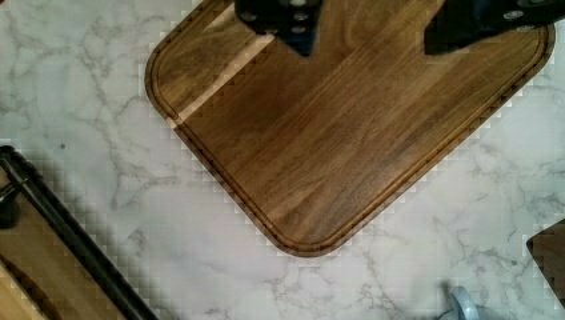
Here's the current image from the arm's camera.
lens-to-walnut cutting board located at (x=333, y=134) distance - 45.6 cm
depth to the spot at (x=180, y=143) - 48.5 cm
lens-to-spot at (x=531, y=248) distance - 43.8 cm
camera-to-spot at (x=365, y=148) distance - 45.1 cm
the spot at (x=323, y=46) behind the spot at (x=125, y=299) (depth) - 7.7 cm
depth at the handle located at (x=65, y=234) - 39.8 cm
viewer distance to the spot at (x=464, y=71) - 44.9 cm
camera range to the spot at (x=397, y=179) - 44.5 cm
